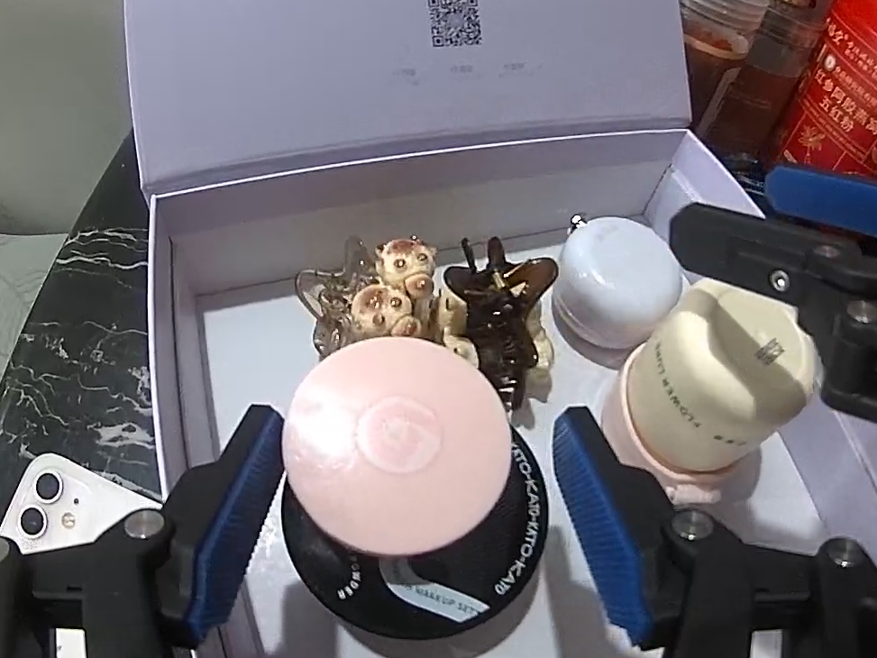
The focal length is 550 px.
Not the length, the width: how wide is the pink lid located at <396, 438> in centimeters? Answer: It measures about 4.9 centimeters.
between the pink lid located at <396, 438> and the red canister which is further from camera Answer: The red canister is farther.
